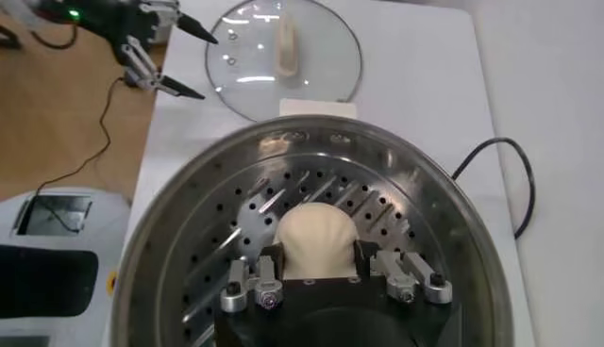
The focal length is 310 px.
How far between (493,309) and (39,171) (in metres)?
1.51

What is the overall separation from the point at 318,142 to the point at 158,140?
0.31m

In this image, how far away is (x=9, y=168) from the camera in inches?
46.44

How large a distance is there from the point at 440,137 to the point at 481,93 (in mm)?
136

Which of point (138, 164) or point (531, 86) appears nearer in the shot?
point (531, 86)

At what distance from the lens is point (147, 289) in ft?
0.84

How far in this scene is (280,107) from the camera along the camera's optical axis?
32.2cm

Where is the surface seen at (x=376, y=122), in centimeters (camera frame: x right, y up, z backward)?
(12.4, 10.0, -54.2)

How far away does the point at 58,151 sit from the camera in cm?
121.7

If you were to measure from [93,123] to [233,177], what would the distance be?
49.36 inches

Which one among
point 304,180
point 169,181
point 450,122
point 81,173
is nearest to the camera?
point 169,181

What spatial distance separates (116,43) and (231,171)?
0.23 meters

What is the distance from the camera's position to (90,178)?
1193mm

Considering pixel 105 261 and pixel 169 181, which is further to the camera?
pixel 105 261

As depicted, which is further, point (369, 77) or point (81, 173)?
point (81, 173)

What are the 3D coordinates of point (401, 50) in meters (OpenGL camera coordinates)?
(0.187, 0.250, -0.599)

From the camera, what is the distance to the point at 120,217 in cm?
95.4

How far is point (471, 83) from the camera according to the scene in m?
0.59

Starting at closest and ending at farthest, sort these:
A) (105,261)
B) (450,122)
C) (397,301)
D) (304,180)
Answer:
1. (397,301)
2. (304,180)
3. (450,122)
4. (105,261)

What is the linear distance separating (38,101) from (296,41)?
52.17 inches

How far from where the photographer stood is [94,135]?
4.115 ft

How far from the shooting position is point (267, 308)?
14.2cm

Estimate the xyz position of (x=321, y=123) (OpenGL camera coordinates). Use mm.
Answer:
(16, 53, -299)
